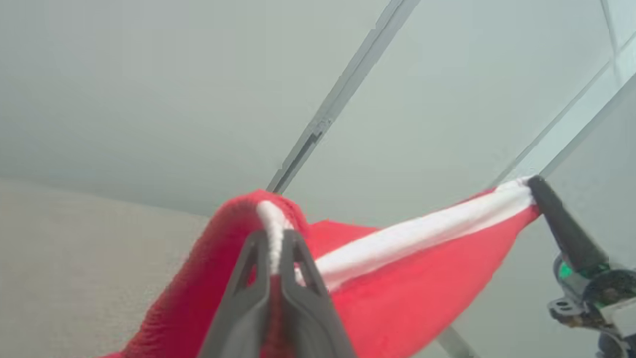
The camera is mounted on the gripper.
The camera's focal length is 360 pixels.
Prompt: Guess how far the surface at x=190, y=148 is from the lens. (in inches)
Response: 29.8

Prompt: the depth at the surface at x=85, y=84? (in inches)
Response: 22.9

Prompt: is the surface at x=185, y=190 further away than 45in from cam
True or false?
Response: false

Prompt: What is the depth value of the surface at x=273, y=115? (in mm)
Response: 817

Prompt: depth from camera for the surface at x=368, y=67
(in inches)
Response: 34.2

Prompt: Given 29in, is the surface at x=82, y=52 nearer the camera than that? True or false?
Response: true

